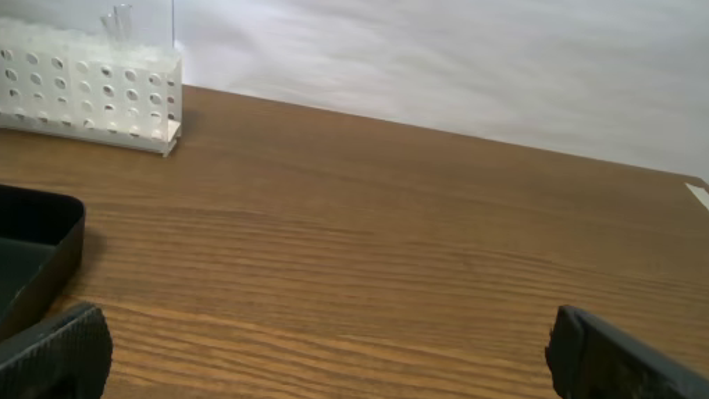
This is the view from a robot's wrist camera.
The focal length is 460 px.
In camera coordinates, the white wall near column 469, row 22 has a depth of 56.5 centimeters.
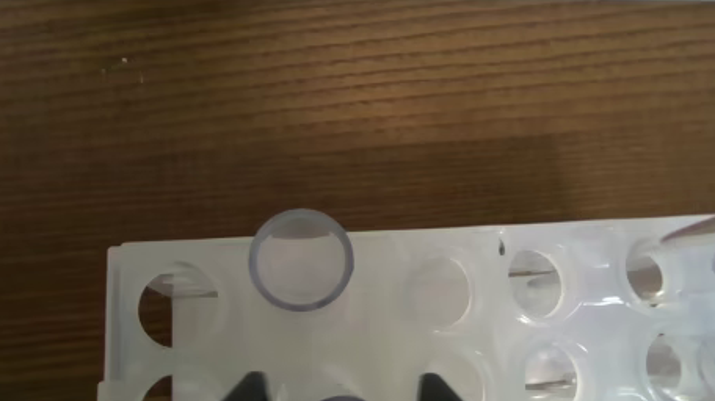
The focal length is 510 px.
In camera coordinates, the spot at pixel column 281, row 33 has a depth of 23.8 centimeters.
